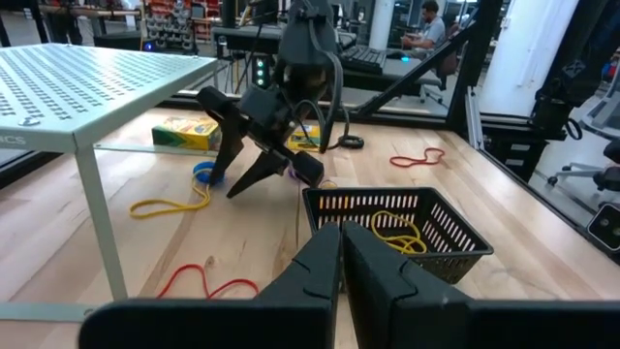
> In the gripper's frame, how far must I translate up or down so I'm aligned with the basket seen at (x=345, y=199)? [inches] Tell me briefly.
Go 3.4 in down.
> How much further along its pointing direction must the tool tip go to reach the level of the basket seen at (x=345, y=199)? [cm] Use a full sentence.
The forward distance from the fingertips along the tool axis to the basket seen at (x=345, y=199) is 22.4 cm.
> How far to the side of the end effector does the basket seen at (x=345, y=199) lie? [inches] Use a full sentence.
Compared with the fingertips, the basket seen at (x=345, y=199) sits off to the side by 1.0 in right.
